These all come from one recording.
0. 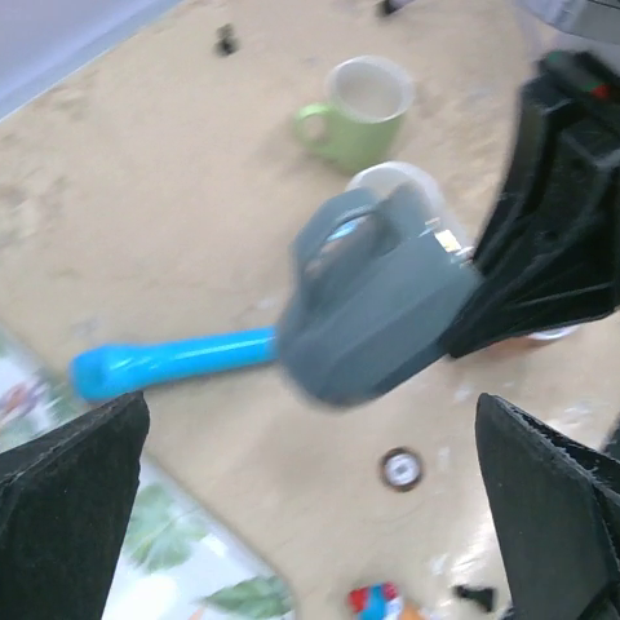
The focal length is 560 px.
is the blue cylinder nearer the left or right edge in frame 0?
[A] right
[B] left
[B] left
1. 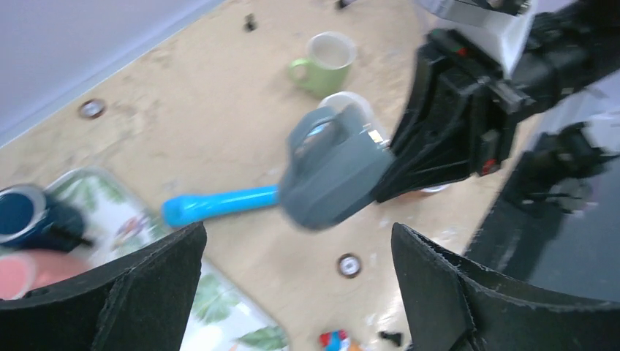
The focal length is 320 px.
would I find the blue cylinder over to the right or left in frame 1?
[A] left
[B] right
[A] left
